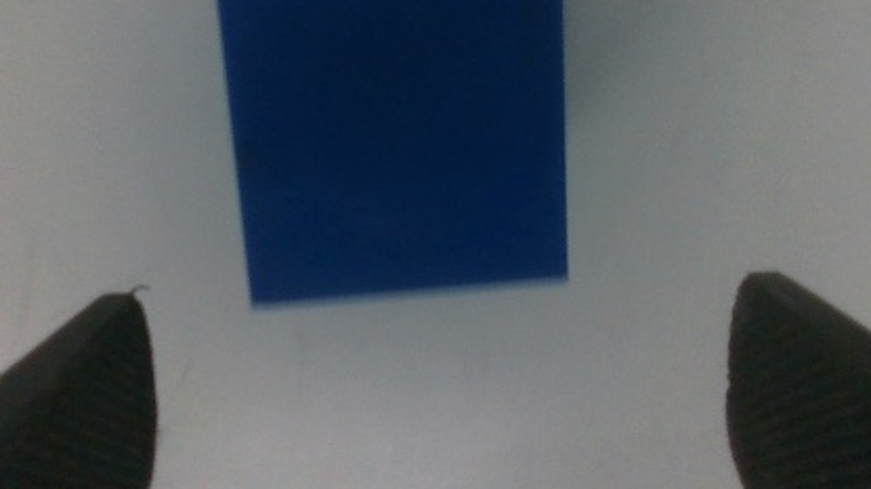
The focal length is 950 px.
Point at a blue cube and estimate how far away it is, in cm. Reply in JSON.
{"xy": [393, 30], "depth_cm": 13.0}
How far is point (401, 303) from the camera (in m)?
0.200
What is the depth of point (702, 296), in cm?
20.2
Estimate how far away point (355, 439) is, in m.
0.209
